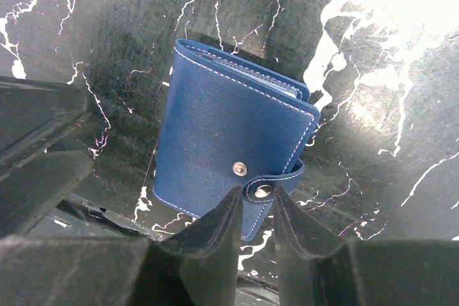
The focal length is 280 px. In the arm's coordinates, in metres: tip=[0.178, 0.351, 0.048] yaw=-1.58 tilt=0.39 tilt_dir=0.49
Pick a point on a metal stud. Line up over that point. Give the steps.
Metal stud: pixel (240, 168)
Where the gripper would land: (250, 176)
Offset right in the image ~ -0.006 m
Offset up in the image ~ 0.005 m
Image right, in the arm's axes = (cos(yaw), sin(yaw)) = (cos(-1.58), sin(-1.58)) = (-0.009, -1.000)
Image up, in the arm's axes = (-sin(yaw), cos(yaw)) = (1.000, -0.009)
Move = offset right * image right + offset up * image up = -0.006 * (-0.009, -1.000) + 0.005 * (1.000, -0.009) = (0.005, 0.006) m
New position = tip + move = (0.178, 0.351) + (0.005, 0.006) = (0.183, 0.357) m
Distance to move = sqrt(0.005**2 + 0.006**2) = 0.008 m
Already lined up (within 0.02 m)? 0.008 < 0.02, so yes
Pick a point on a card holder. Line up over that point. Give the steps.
Card holder: pixel (240, 121)
Where the gripper would land: (250, 176)
Offset right in the image ~ -0.004 m
Offset up in the image ~ 0.035 m
Image right, in the arm's axes = (cos(yaw), sin(yaw)) = (cos(-1.58), sin(-1.58)) = (-0.009, -1.000)
Image up, in the arm's axes = (-sin(yaw), cos(yaw)) = (1.000, -0.009)
Move = offset right * image right + offset up * image up = -0.004 * (-0.009, -1.000) + 0.035 * (1.000, -0.009) = (0.035, 0.004) m
New position = tip + move = (0.178, 0.351) + (0.035, 0.004) = (0.213, 0.355) m
Distance to move = sqrt(0.035**2 + 0.004**2) = 0.035 m
Already lined up (within 0.02 m)? 0.035 >= 0.02, so no
